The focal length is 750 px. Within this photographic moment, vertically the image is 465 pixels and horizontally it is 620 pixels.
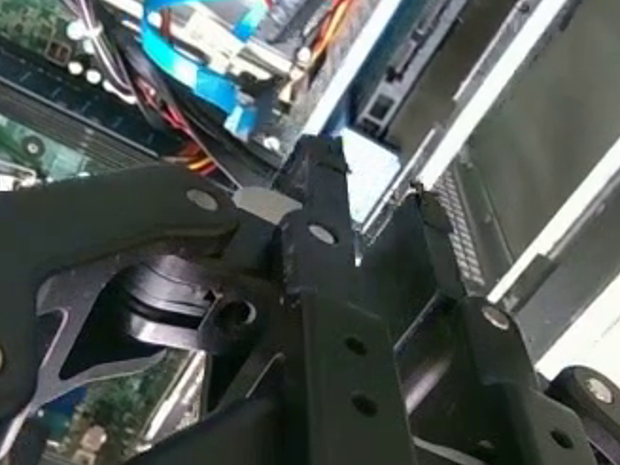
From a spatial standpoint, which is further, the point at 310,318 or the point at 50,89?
the point at 50,89

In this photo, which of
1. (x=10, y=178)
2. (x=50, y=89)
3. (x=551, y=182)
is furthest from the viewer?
(x=10, y=178)

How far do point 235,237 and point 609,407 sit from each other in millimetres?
63

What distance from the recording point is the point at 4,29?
1.179ft

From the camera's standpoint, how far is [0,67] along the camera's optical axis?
0.348 meters

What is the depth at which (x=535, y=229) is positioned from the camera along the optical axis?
11.48 inches

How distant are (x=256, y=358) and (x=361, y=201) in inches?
5.57

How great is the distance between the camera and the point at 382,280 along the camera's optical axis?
5.64 inches

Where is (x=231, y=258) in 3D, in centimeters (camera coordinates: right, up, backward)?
(-1.2, -0.4, -11.3)

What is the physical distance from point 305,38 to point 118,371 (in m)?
0.222

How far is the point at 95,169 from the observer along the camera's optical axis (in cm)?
39.5

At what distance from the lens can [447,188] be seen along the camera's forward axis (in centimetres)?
35.0

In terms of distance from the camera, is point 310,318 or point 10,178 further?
point 10,178

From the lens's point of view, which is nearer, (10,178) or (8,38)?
(8,38)

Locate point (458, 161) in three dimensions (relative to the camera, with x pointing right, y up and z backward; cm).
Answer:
(7.6, 3.6, -38.6)

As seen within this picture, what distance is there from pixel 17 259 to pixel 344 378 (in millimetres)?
38

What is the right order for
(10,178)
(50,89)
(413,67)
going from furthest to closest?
(10,178) > (50,89) > (413,67)

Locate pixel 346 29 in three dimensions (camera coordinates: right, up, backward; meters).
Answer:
(0.013, 0.070, -0.262)

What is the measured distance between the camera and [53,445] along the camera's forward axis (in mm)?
458

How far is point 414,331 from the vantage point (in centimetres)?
12.5

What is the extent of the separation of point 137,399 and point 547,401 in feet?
1.350

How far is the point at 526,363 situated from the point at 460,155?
0.938ft

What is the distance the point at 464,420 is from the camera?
0.340 feet
